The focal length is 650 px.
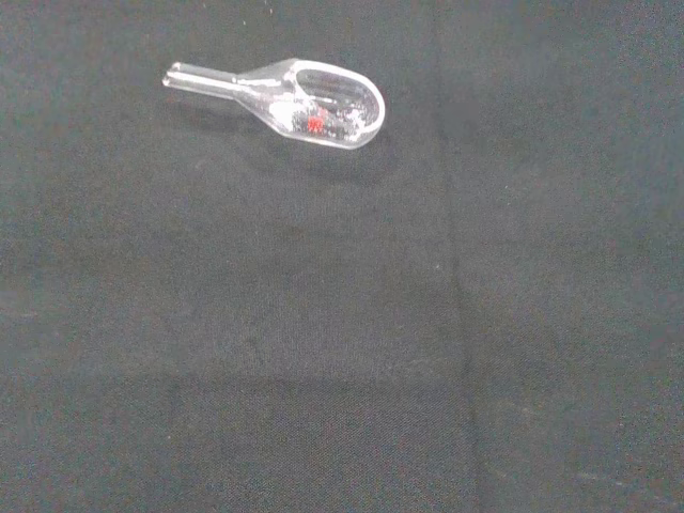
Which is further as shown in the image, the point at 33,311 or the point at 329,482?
the point at 33,311

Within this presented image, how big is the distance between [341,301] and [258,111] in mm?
110

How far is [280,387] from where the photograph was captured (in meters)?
0.26

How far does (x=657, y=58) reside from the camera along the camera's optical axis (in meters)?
0.38

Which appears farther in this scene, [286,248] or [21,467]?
[286,248]

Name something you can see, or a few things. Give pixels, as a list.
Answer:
- small glass scoop [311, 100]

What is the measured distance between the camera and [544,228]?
1.057ft

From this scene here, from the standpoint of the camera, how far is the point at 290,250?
0.962ft

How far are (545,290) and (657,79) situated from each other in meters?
0.16

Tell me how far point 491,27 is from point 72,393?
0.29 metres

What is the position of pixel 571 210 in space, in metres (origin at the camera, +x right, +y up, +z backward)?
(0.113, 0.024, -0.329)

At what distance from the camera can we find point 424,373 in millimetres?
275

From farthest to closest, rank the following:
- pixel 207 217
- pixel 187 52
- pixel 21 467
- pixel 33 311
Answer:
pixel 187 52
pixel 207 217
pixel 33 311
pixel 21 467

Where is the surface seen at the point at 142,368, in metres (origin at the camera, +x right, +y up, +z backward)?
(-0.081, -0.044, -0.263)

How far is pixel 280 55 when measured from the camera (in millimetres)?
347

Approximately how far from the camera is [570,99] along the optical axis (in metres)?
0.36

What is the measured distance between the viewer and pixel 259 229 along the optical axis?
0.975 ft

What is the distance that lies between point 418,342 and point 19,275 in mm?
171
